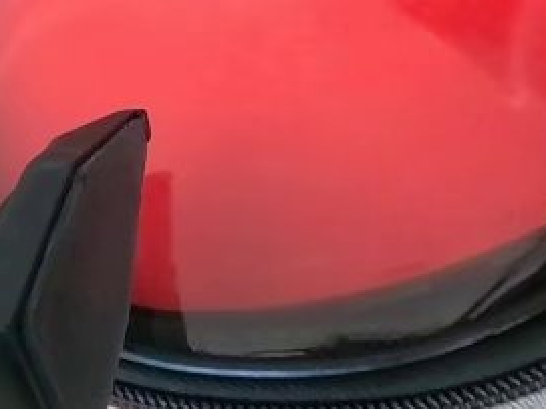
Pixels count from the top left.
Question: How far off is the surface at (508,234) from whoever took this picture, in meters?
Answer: 0.124 m.

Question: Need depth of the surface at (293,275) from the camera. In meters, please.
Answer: 0.130 m.

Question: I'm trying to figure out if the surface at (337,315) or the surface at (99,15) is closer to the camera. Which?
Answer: The surface at (337,315).

